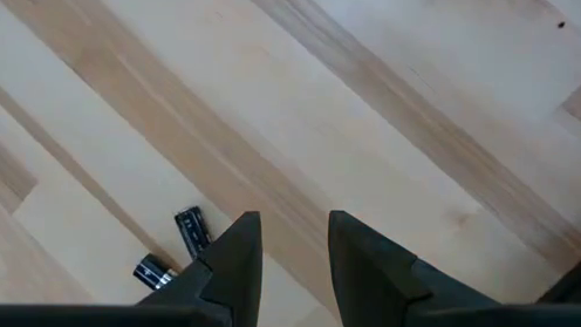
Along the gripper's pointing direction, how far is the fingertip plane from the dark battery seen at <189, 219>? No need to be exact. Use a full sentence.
For the fingertips to be even with the dark battery seen at <189, 219>, the arm must advance 0.08 metres.

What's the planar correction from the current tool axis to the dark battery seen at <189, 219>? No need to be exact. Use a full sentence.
The sideways and vertical offset from the gripper's axis to the dark battery seen at <189, 219> is 0.04 metres to the left and 0.04 metres down.

